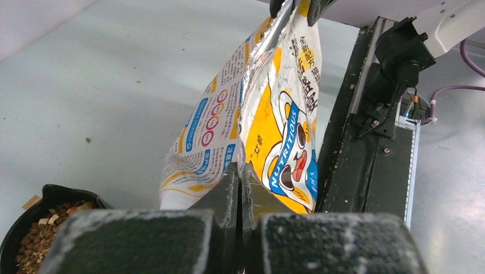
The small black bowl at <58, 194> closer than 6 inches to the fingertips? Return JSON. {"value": false}
